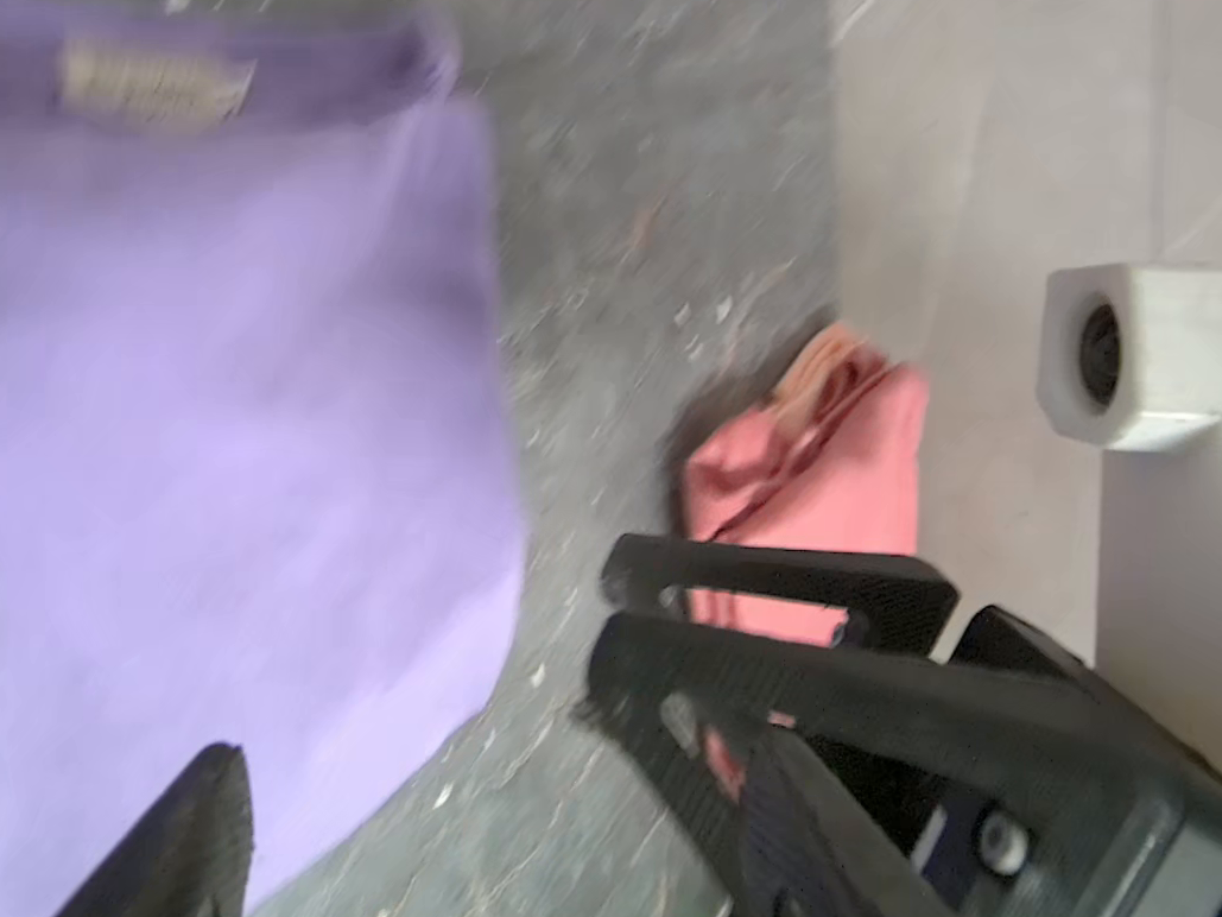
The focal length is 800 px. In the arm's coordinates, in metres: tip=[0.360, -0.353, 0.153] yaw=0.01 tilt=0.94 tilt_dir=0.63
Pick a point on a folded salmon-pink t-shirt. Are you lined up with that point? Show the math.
Folded salmon-pink t-shirt: pixel (829, 450)
Where the gripper would land if it went straight down: (45, 588)
Offset right in the picture ≈ 0.377 m
Offset up in the picture ≈ 0.003 m
Picture right, in the arm's axes = (cos(yaw), sin(yaw)) = (cos(0.01), sin(0.01)) = (1.000, 0.010)
Picture up, in the arm's axes = (-sin(yaw), cos(yaw)) = (-0.010, 1.000)
Move = offset right × picture right + offset up × picture up = 0.377 × (1.000, 0.010) + 0.003 × (-0.010, 1.000) = (0.377, 0.007) m
New position = tip + move = (0.360, -0.353) + (0.377, 0.007) = (0.737, -0.346) m
Distance to move = √(0.377² + 0.007²) = 0.377 m
Lined up (within 0.02 m)? 0.377 ≥ 0.02, so no
